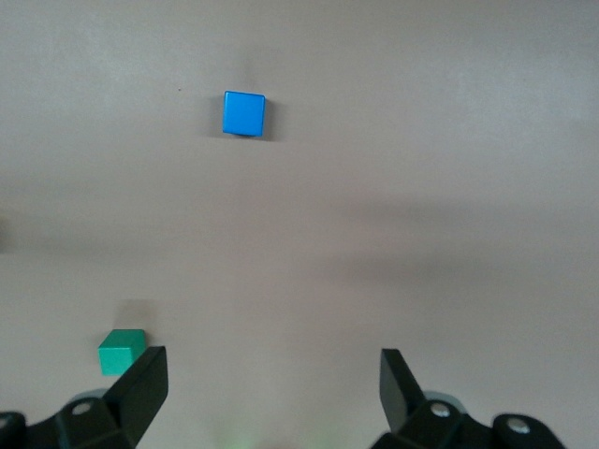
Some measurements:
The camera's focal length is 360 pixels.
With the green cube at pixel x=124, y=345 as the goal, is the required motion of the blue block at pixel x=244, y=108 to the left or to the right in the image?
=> left
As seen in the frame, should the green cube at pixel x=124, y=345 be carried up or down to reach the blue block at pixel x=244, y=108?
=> up
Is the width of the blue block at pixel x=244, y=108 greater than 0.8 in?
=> yes
